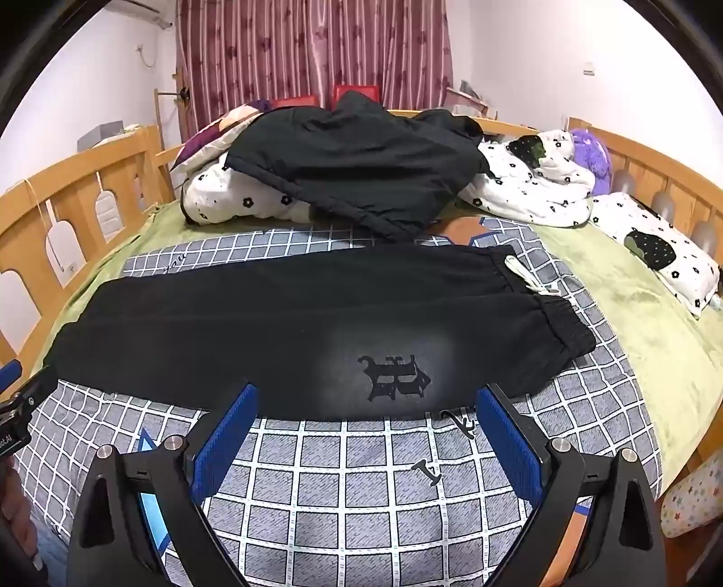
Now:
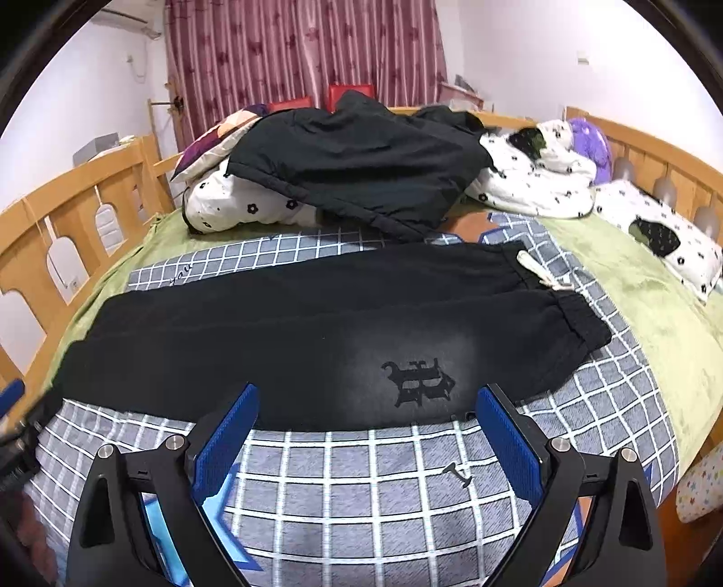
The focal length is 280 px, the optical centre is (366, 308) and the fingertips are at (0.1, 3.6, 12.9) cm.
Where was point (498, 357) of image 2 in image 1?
[479, 359]
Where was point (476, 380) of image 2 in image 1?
[452, 380]
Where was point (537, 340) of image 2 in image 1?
[519, 344]
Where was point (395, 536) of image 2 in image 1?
[359, 529]
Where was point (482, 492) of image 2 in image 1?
[451, 491]
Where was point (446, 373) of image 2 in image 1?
[421, 370]
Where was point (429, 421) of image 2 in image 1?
[402, 417]
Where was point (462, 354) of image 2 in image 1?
[442, 353]
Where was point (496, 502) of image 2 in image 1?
[465, 502]
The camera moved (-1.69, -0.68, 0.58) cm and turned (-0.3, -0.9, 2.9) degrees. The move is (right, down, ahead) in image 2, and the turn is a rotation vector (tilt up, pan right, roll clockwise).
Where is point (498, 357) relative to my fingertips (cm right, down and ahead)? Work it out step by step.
Match in image 1: (479, 359)
Lens distortion: too large to triangulate
Estimated depth ≈ 28.1 cm
Right of the camera ≈ 14.6 cm
Down from the camera ≈ 5.5 cm
From the fingertips = (right, down, depth) - fingertips = (14.6, 5.5, 28.1) - (0.1, 3.6, 12.9) = (14.5, 1.9, 15.2) cm
Would closing now pinch that exact spot? no
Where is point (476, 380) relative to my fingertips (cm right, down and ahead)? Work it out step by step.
Match in image 1: (452, 380)
Lens distortion: too large to triangulate
Estimated depth ≈ 26.6 cm
Right of the camera ≈ 11.3 cm
Down from the camera ≈ 7.5 cm
From the fingertips = (right, down, depth) - fingertips = (11.3, 7.5, 26.6) - (0.1, 3.6, 12.9) = (11.2, 3.9, 13.7) cm
Would closing now pinch that exact spot? no
